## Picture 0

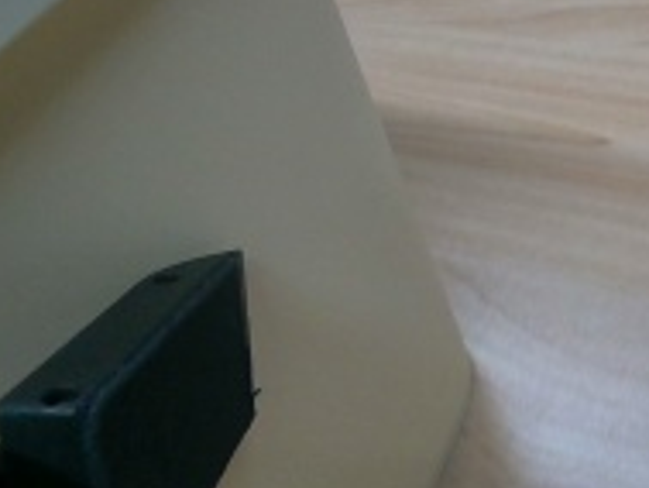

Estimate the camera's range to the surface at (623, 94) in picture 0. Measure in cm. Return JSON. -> {"value_cm": 22}
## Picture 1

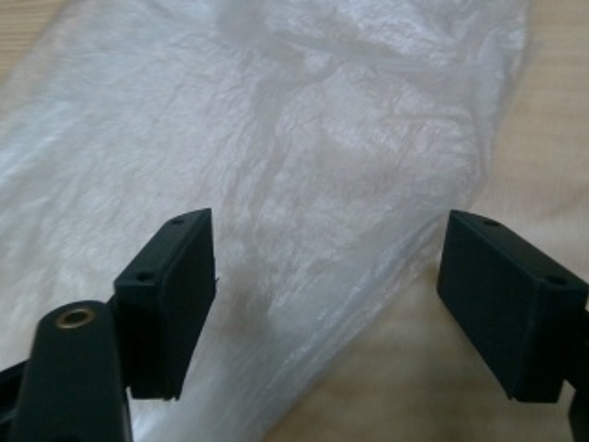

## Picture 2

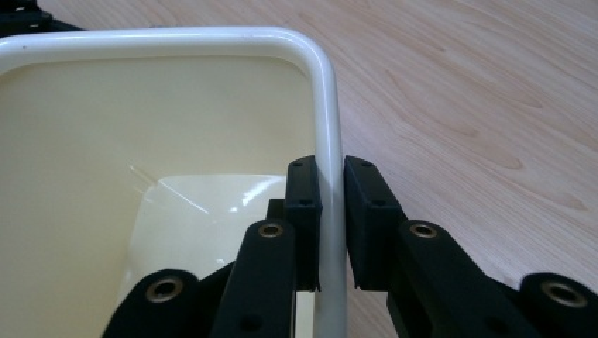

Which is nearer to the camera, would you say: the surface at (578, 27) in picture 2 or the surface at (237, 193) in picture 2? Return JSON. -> {"value": "surface at (237, 193) in picture 2"}
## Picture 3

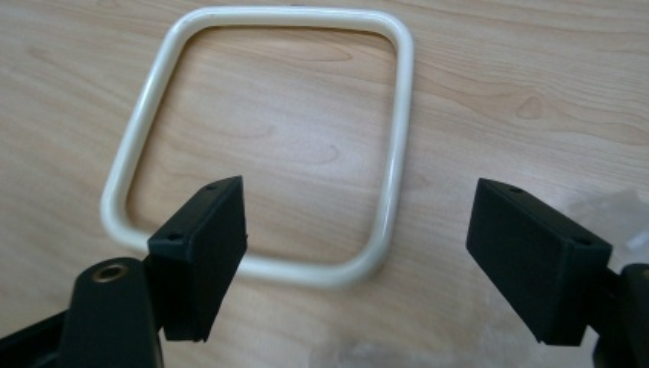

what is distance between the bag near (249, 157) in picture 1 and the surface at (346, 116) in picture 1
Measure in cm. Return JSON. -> {"value_cm": 4}
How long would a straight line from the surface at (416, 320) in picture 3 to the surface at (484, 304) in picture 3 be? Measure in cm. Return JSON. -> {"value_cm": 3}
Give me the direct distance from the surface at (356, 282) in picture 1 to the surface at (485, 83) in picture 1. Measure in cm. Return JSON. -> {"value_cm": 8}
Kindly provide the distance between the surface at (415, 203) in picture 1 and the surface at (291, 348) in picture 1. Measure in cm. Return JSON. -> {"value_cm": 6}
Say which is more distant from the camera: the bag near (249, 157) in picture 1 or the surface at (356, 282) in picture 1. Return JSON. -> {"value": "bag near (249, 157) in picture 1"}
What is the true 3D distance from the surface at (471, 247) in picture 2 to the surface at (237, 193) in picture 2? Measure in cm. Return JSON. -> {"value_cm": 18}
